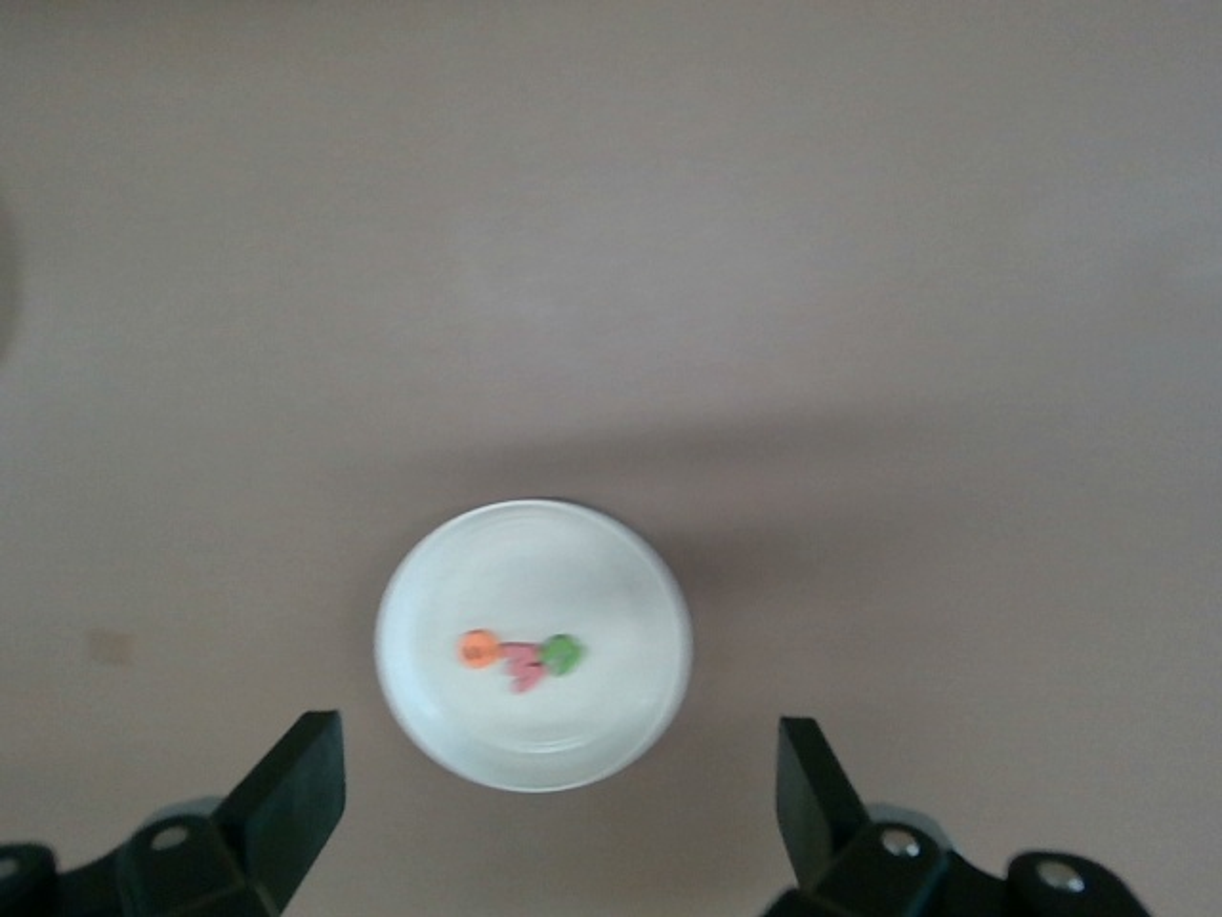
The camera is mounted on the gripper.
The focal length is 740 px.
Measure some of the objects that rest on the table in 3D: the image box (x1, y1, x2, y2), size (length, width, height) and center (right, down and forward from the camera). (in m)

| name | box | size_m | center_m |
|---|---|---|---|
| white plate | [376, 501, 691, 791] | [0.198, 0.191, 0.023] | [-0.049, 0.125, 0.490] |

